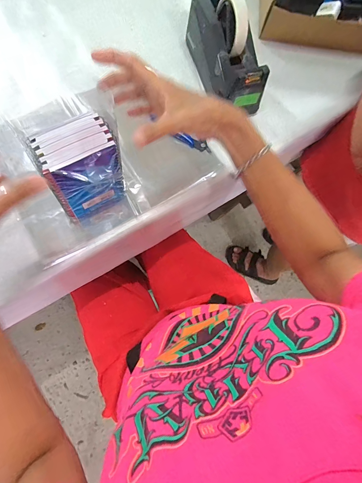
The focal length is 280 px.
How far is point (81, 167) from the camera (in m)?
0.356
